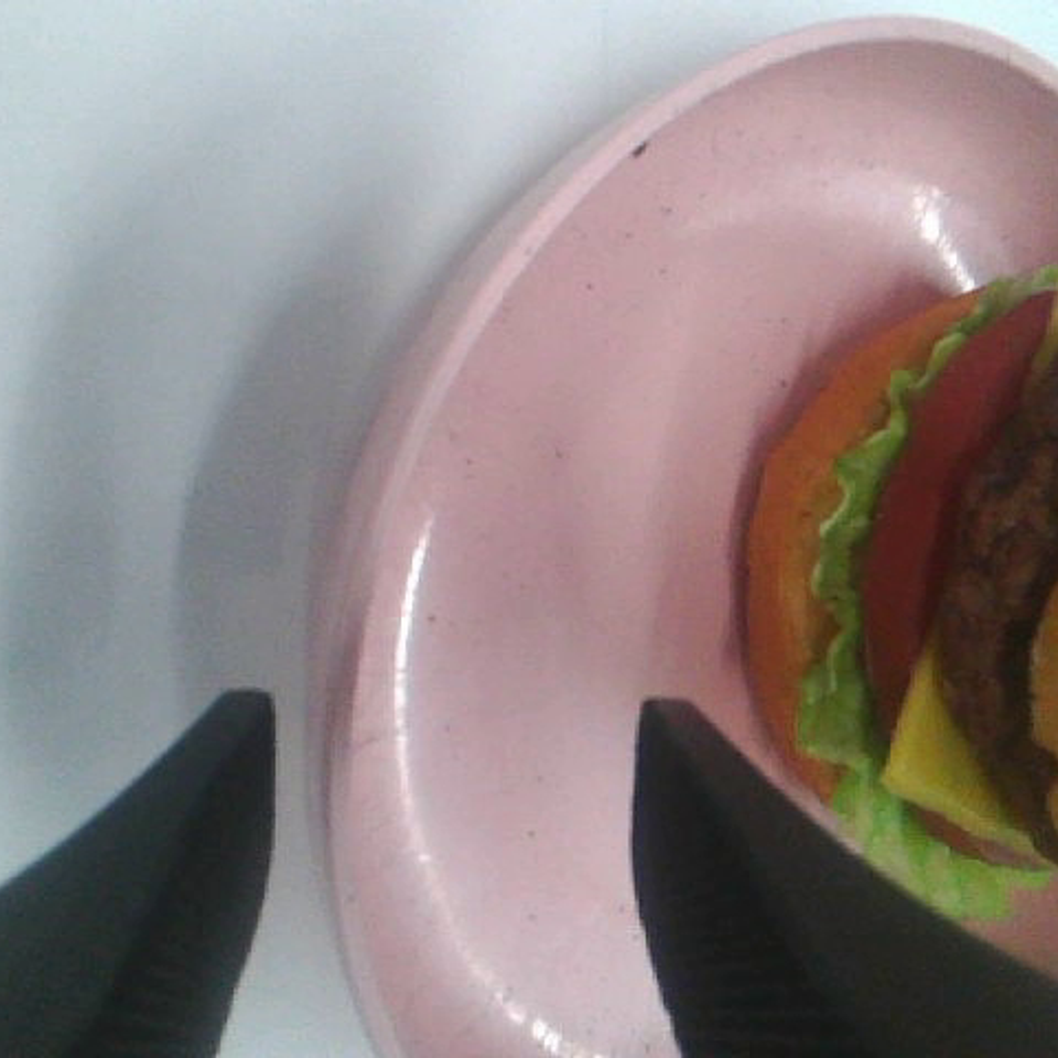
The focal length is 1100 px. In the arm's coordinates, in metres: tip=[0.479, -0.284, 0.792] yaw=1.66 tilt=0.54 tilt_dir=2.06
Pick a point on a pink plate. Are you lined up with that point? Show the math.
Pink plate: at (512, 660)
Going straight down, the gripper lands at: (359, 697)
Offset right in the picture ≈ 0.025 m
Offset up in the picture ≈ 0.001 m
Picture right, in the arm's axes = (cos(yaw), sin(yaw)) = (cos(1.66), sin(1.66)) = (-0.089, 0.996)
Picture up, in the arm's axes = (-sin(yaw), cos(yaw)) = (-0.996, -0.089)
Move = offset right × picture right + offset up × picture up = 0.025 × (-0.089, 0.996) + 0.001 × (-0.996, -0.089) = (-0.003, 0.025) m
New position = tip + move = (0.479, -0.284) + (-0.003, 0.025) = (0.476, -0.259) m
Distance to move = √((-0.003)² + 0.025²) = 0.025 m
Lined up (within 0.02 m)? 0.025 ≥ 0.02, so no
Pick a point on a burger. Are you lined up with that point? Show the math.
Burger: at (997, 598)
Going straight down, the gripper lands at: (359, 697)
Offset right in the picture ≈ 0.082 m
Offset up in the picture ≈ 0.011 m
Picture right, in the arm's axes = (cos(yaw), sin(yaw)) = (cos(1.66), sin(1.66)) = (-0.089, 0.996)
Picture up, in the arm's axes = (-sin(yaw), cos(yaw)) = (-0.996, -0.089)
Move = offset right × picture right + offset up × picture up = 0.082 × (-0.089, 0.996) + 0.011 × (-0.996, -0.089) = (-0.018, 0.081) m
New position = tip + move = (0.479, -0.284) + (-0.018, 0.081) = (0.461, -0.203) m
Distance to move = √((-0.018)² + 0.081²) = 0.083 m
Lined up (within 0.02 m)? 0.083 ≥ 0.02, so no
